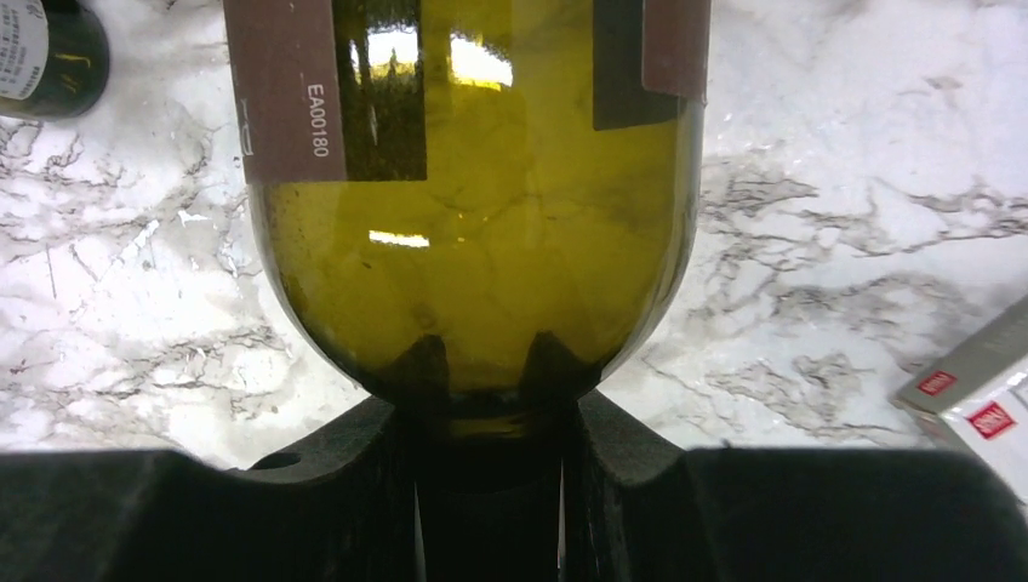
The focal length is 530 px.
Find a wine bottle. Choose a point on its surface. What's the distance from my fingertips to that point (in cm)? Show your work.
Where the fingertips would meet: pixel (498, 361), depth ≈ 14.9 cm
Wine bottle: pixel (477, 266), depth ≈ 8.1 cm
Ahead = object depth - fingertip depth = 8.1 - 14.9 = -6.8 cm
Right of the fingertips ≈ -0.1 cm
Down from the fingertips ≈ -2.3 cm
Distance = √(ahead² + right² + down²) = √((-6.8)² + (-0.1)² + (-2.3)²) = 7.2 cm
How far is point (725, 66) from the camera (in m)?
0.239
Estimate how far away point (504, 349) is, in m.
0.087
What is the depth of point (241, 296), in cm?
29.1
